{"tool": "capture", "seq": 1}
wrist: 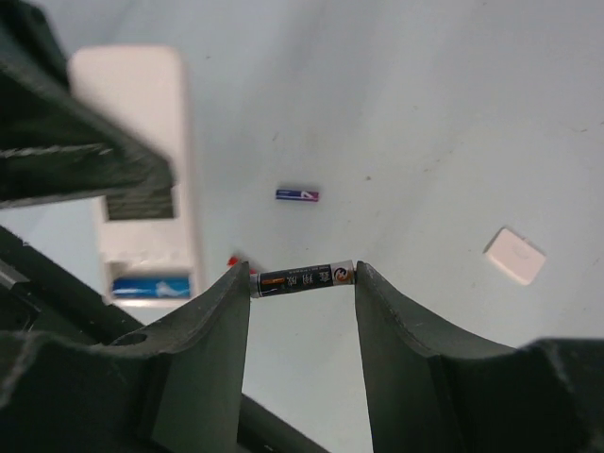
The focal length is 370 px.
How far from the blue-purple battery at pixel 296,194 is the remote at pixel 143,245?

Straight line: 19.6 cm.

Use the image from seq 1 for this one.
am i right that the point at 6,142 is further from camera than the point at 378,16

No.

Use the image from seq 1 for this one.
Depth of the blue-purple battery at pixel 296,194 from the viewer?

About 36.6 cm from the camera.

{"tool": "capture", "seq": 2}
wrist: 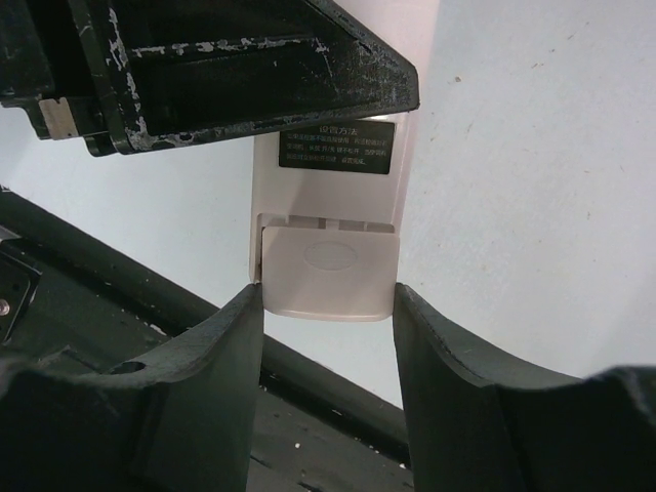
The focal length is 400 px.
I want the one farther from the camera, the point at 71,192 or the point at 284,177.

My answer is the point at 71,192.

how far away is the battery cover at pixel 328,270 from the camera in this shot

14.1 cm or so.

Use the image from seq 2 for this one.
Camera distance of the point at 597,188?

Somewhere near 30.3 cm.

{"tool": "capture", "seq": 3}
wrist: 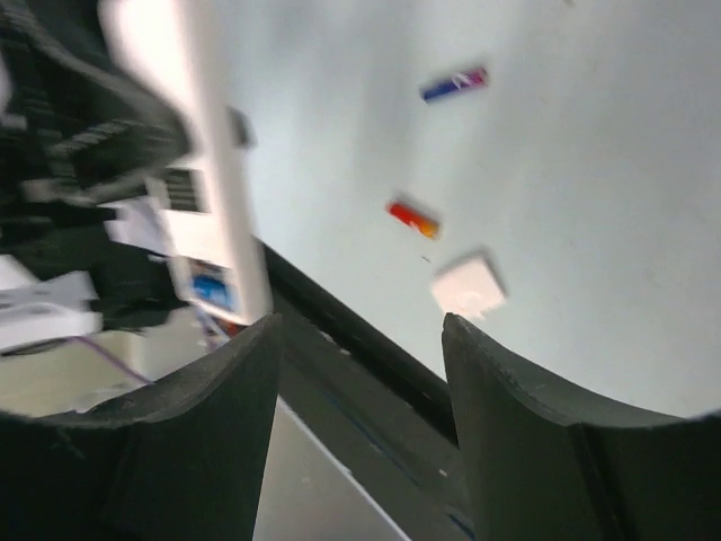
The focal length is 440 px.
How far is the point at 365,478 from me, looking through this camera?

It's roughly 41.5 cm from the lens.

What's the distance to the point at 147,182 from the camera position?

18.4 cm.

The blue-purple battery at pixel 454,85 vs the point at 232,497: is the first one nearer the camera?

No.

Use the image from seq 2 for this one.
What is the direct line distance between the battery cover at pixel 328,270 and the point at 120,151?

They're about 7.4 cm apart.

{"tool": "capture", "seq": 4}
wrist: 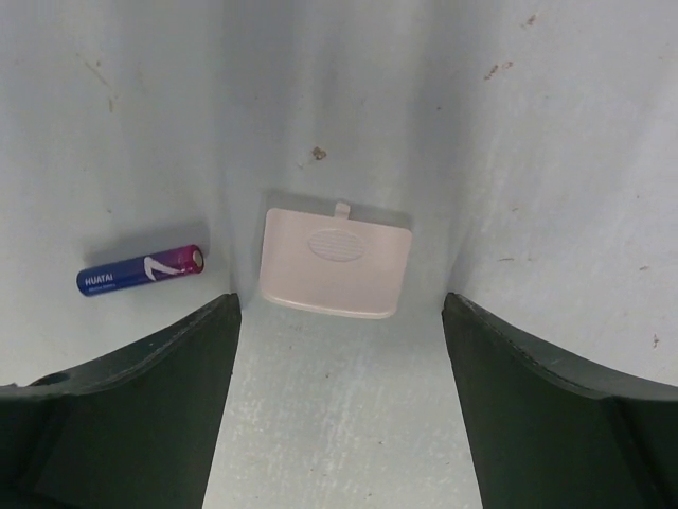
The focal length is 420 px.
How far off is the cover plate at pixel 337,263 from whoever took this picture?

That's 14.6 cm.

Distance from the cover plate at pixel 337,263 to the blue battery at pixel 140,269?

Around 6.7 cm.

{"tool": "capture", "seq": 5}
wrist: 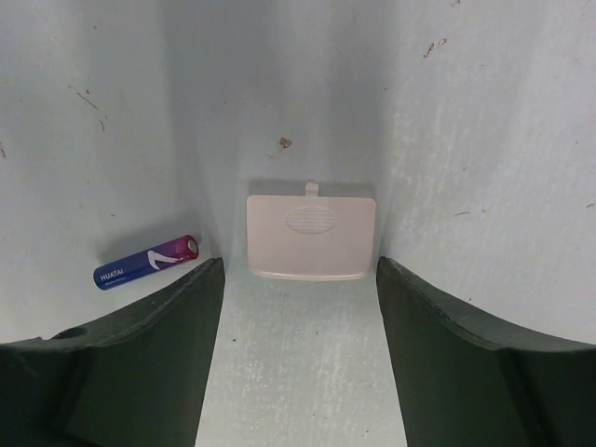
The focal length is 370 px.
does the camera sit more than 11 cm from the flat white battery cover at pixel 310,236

Yes.

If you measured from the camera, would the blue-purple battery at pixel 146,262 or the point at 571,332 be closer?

The blue-purple battery at pixel 146,262, it seems.

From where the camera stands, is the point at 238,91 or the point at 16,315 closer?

Pretty sure it's the point at 238,91.

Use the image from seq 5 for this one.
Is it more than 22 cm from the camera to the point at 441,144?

No.

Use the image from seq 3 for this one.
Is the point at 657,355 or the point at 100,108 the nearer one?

The point at 100,108 is closest.

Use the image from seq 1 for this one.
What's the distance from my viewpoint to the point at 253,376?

36.6 cm from the camera.

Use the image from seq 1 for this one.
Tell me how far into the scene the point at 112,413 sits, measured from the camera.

4.9 cm or so.

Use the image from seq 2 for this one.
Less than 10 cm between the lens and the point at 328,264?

No.

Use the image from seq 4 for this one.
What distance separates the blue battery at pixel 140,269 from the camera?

Roughly 13.8 cm from the viewpoint.

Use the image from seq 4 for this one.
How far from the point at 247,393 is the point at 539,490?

Looks like 12.1 cm.

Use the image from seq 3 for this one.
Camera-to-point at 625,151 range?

Somewhere near 21.9 cm.

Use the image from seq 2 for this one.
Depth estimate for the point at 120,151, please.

11.0 cm from the camera.

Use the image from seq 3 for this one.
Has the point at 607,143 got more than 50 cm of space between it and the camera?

No.

